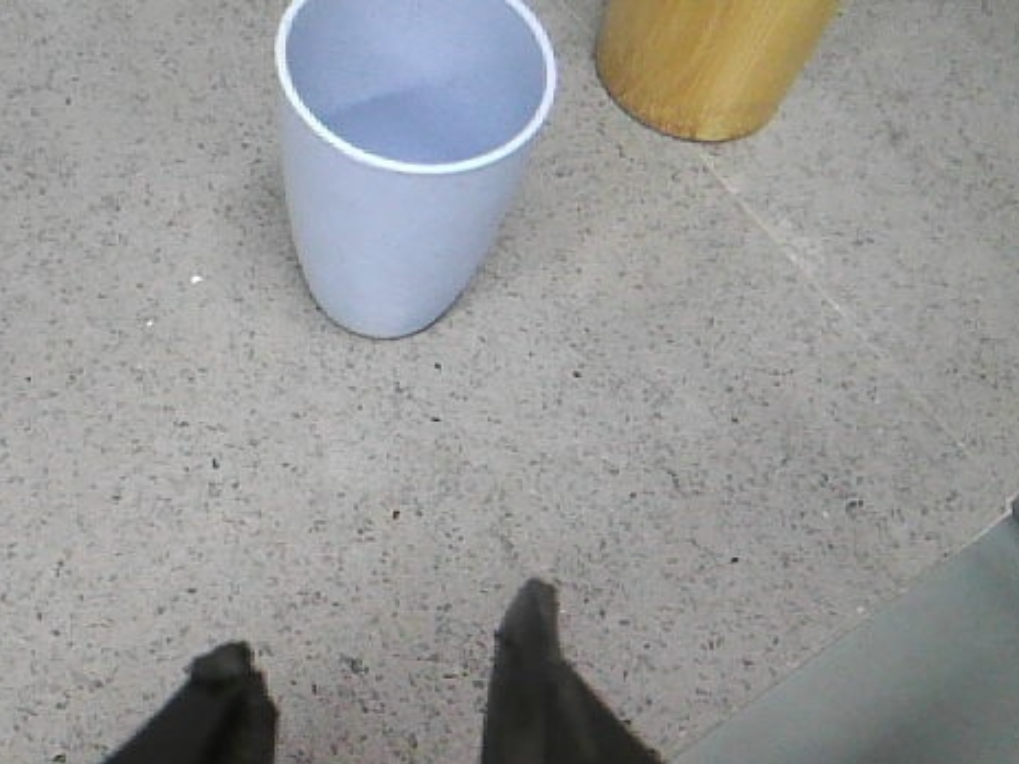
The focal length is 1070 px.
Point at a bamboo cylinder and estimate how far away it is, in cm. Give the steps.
Pixel: (703, 71)
Endpoints: (600, 70), (798, 70)
Size in the image = 798 - 600 = 198 px
Real size: about 7.5 cm
Distance = focal length * real size / size in the image = 1070 * 7.5 / 198 = 40.5 cm
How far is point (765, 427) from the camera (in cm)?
38.8
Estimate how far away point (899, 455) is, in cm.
38.9
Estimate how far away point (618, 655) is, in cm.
34.6
